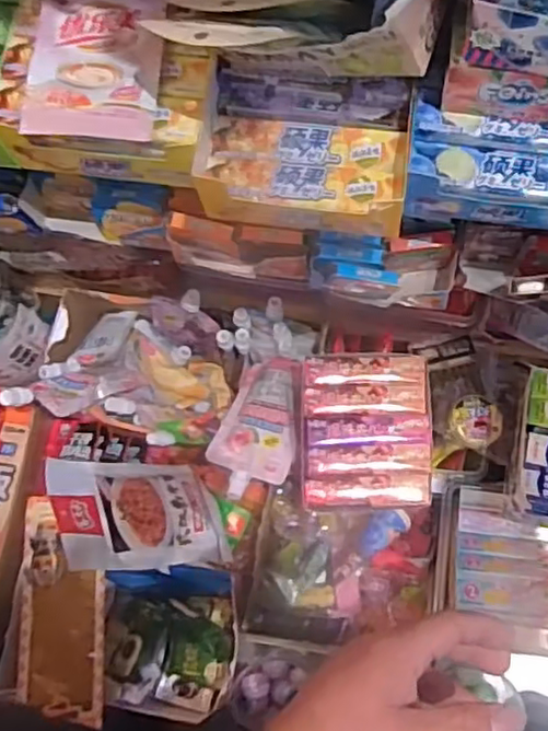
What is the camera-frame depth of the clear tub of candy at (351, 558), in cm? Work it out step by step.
Edges: (250, 571), (433, 570)
Real span parallel to the image plane ≈ 20.7 cm
Span in the image = √((433 − 250)² + (571 − 570)²) = 183 px
Focal length ≈ 710 px
Depth = focal length × real span ÷ span in the image = 710 × 20.7 ÷ 183 = 80.3 cm
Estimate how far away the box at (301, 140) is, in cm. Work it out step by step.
Edges: (207, 140), (408, 161)
Real span parallel to the image plane ≈ 13.3 cm
Span in the image = √((408 − 207)² + (161 − 140)²) = 202 px
Depth = focal length × real span ÷ span in the image = 710 × 13.3 ÷ 202 = 46.7 cm
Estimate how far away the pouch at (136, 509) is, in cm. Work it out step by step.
Edges: (53, 517), (220, 518)
Real span parallel to the image plane ≈ 17.6 cm
Span in the image = √((220 − 53)² + (518 − 517)²) = 167 px
Depth = focal length × real span ÷ span in the image = 710 × 17.6 ÷ 167 = 74.8 cm
